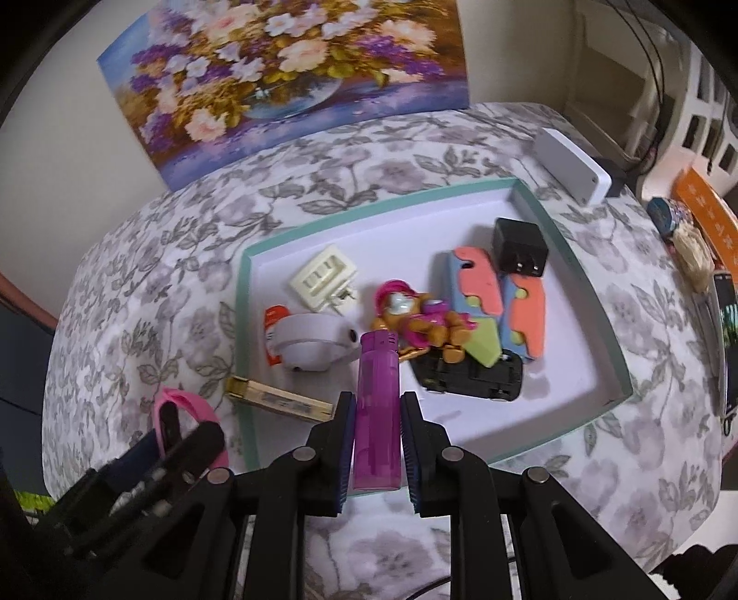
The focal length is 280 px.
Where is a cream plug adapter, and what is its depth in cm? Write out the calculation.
Position in the image: (325, 276)
Edges: (307, 306), (352, 262)
Apparent span = √((352 − 307)² + (306 − 262)²) = 63 px
Physical span ≈ 5.1 cm
Depth = focal length × physical span ÷ apparent span = 280 × 5.1 ÷ 63 = 22.7 cm
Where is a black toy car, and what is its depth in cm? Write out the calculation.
Position in the image: (470, 376)
Edges: (463, 395), (468, 353)
Apparent span = √((468 − 463)² + (395 − 353)²) = 42 px
Physical span ≈ 2.8 cm
Depth = focal length × physical span ÷ apparent span = 280 × 2.8 ÷ 42 = 18.7 cm
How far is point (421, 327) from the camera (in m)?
0.166
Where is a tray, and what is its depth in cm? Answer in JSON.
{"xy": [613, 351], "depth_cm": 16.3}
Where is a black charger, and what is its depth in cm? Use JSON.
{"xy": [519, 247], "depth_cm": 18.6}
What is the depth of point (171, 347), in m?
0.270
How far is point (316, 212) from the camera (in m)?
0.301
